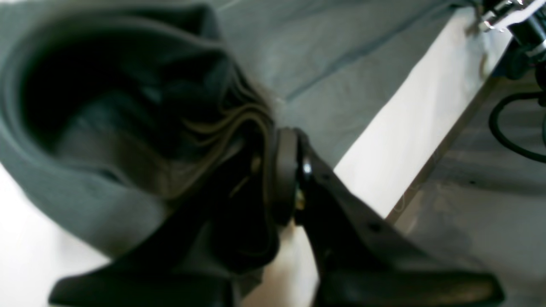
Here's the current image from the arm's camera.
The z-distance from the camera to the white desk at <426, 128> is 276 millimeters.
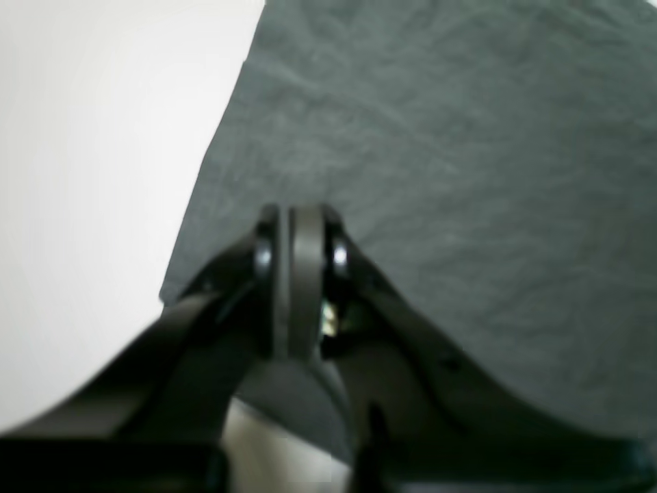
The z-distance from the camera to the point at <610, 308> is 269 millimeters.
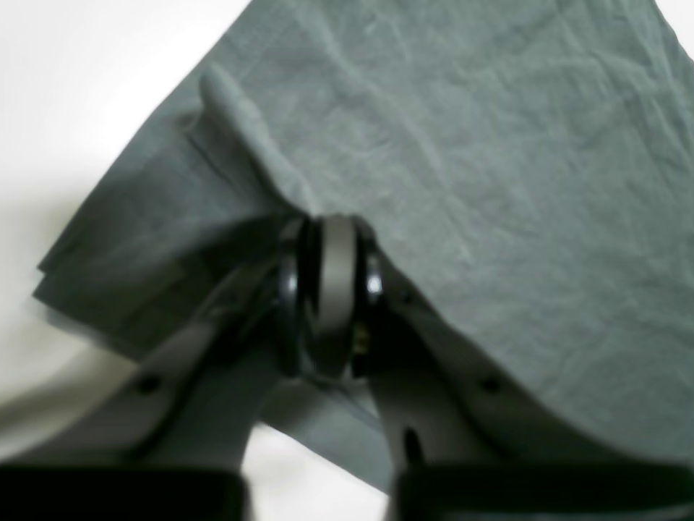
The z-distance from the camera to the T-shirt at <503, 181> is 223 millimeters.
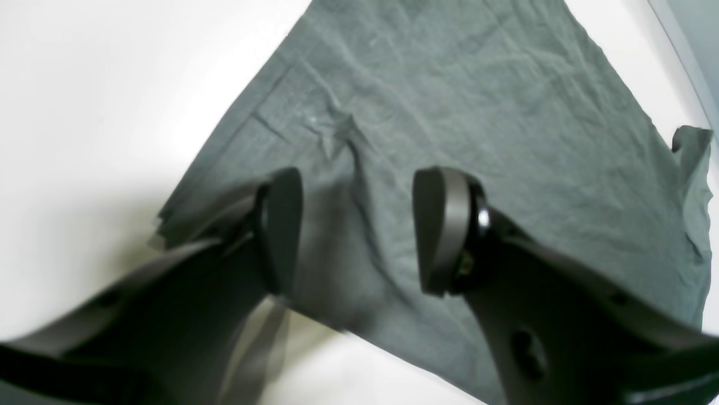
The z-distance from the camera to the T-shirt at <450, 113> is 234 millimeters.
